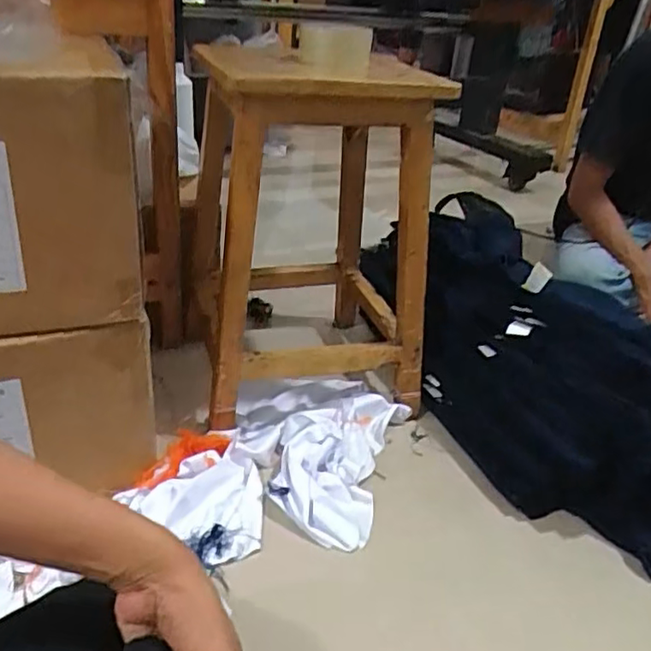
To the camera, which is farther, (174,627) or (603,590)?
(603,590)

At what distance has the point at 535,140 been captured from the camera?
2.553 metres

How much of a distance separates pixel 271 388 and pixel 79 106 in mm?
581

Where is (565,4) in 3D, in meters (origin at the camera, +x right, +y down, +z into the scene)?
(0.766, -1.022, 2.015)

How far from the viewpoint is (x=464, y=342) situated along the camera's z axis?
94.0 cm

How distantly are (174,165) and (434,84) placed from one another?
0.407 metres

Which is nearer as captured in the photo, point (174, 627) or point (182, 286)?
point (174, 627)

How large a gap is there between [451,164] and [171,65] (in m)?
1.614

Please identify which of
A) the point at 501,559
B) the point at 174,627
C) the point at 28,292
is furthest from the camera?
the point at 501,559

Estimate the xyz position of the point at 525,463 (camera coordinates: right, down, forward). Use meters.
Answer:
(0.284, 0.195, 0.897)

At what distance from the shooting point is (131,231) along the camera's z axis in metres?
0.639

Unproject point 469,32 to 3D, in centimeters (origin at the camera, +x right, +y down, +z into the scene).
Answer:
(48.0, -98.0, 210.3)

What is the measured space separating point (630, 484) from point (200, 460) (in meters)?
0.544

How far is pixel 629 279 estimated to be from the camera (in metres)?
1.313

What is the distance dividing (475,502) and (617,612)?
0.677 ft

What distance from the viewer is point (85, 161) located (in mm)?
591

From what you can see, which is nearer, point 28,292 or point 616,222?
point 28,292

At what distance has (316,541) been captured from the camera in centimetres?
76.5

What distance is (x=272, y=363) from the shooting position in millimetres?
879

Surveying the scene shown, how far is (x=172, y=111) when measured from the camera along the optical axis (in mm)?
913

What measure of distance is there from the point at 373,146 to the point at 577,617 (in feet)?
6.461

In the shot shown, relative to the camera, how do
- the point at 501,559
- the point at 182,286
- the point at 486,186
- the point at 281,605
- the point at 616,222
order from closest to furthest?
1. the point at 281,605
2. the point at 501,559
3. the point at 182,286
4. the point at 616,222
5. the point at 486,186

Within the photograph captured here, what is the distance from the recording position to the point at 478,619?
2.286 ft
